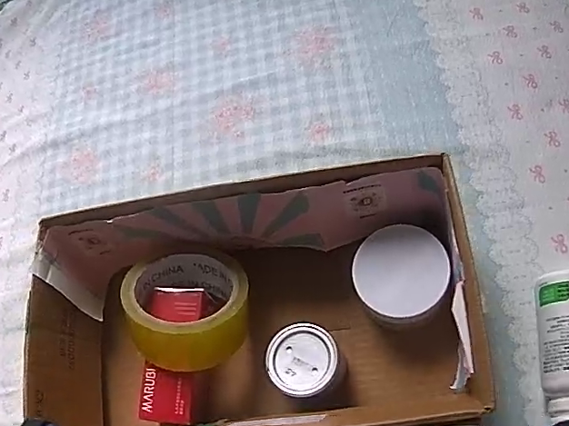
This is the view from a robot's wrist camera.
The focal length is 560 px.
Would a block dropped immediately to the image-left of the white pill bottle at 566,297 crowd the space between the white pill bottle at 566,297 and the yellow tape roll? yes
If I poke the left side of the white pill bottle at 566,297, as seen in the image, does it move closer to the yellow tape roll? no
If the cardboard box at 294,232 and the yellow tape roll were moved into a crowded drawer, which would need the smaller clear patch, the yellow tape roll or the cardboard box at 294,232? the yellow tape roll
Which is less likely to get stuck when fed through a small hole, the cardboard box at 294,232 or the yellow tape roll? the yellow tape roll
